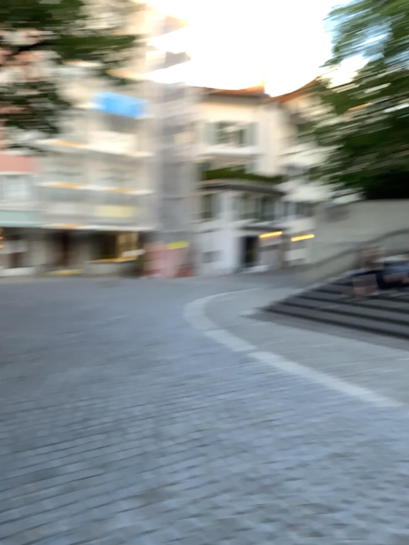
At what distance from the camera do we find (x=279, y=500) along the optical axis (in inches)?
106

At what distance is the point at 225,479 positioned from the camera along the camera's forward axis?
2.93 metres

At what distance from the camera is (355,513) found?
8.57ft

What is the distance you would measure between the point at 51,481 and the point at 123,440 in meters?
0.73

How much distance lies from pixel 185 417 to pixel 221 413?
35 centimetres

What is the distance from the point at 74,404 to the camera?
424 cm

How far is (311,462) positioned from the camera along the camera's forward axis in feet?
10.7

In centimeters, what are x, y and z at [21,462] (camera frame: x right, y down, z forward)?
(-123, 132, 309)

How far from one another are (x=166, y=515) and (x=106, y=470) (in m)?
0.66

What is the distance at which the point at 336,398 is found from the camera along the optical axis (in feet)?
15.6

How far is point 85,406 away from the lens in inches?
165

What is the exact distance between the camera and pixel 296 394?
4.81 meters

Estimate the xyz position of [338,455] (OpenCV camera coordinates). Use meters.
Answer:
(1.00, 1.40, 3.38)

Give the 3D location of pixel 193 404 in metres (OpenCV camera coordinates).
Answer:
(-0.09, 1.31, 4.35)

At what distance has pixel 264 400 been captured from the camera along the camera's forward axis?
14.9 feet
